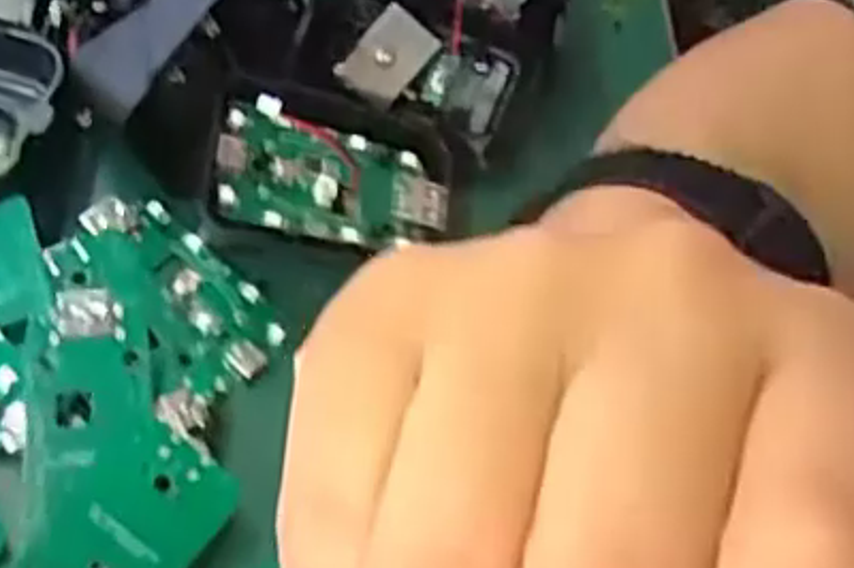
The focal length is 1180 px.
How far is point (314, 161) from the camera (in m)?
0.311
